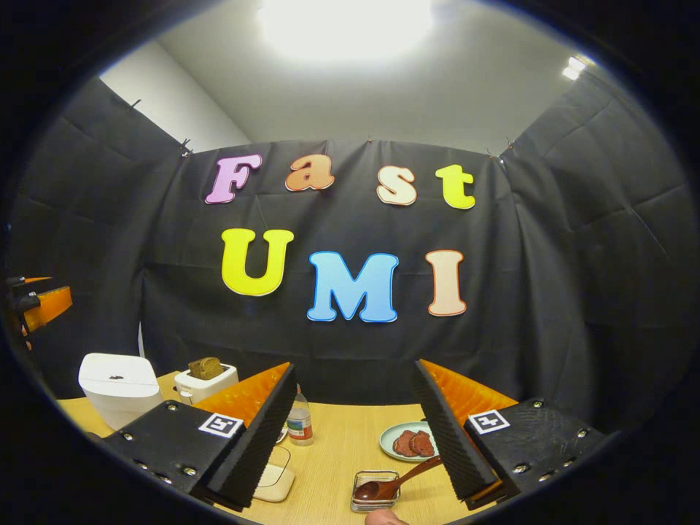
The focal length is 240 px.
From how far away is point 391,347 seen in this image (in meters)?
0.903

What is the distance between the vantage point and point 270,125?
2596 millimetres

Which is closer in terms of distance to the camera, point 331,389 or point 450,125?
point 331,389

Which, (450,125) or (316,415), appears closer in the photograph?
(316,415)

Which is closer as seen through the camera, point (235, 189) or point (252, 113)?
point (235, 189)

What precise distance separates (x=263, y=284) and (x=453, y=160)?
1.261 m

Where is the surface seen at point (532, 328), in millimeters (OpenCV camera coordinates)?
(689, 279, 644)

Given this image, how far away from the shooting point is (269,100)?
6.737 ft

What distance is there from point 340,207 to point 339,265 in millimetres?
311

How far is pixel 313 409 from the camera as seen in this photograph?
65.4 cm

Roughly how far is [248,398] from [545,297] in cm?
96.8

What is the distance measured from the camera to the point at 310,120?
248.8cm

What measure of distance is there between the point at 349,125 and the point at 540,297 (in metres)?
2.965

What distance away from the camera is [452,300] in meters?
0.926

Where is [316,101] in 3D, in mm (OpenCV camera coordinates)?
(-393, -2156, 2107)

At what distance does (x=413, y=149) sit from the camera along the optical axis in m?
1.170

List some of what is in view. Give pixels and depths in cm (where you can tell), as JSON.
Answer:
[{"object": "small clear holder", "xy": [373, 490]}, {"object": "small bottle", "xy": [300, 419], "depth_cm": 42.5}, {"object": "cooker", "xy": [117, 386]}, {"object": "flat white dish", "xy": [273, 481]}]

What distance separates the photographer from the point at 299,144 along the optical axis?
1164 millimetres
